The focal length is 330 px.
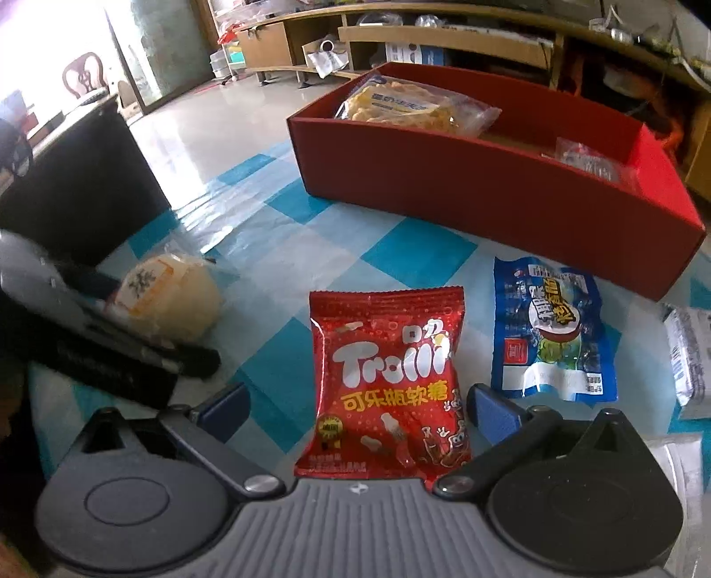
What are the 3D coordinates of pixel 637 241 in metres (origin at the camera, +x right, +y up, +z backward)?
(0.163, 0.040, -0.139)

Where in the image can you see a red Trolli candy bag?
[387, 378]

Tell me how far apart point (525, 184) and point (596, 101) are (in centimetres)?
77.4

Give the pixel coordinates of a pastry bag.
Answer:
(413, 107)

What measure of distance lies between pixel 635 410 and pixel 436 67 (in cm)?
34.1

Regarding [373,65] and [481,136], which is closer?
[481,136]

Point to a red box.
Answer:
(489, 187)

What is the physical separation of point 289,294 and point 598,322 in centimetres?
18.0

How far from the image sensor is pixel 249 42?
1.18m

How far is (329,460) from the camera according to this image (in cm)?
11.4

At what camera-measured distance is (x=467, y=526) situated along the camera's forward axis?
0.04 metres

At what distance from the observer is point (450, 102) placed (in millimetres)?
203

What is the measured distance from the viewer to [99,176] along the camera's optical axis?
0.776 ft

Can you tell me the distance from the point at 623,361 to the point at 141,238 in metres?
0.40

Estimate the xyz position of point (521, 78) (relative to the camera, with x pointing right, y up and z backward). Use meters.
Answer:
(0.496, 0.701, -0.731)

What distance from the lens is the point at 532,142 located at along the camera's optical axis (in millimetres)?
276

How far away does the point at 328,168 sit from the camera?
21.7 centimetres

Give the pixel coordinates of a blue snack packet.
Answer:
(553, 331)

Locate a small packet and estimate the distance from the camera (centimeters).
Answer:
(587,162), 20.7 centimeters

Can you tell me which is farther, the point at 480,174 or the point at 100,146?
the point at 100,146

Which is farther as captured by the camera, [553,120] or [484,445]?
[553,120]

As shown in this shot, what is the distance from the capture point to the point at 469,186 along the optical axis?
178mm
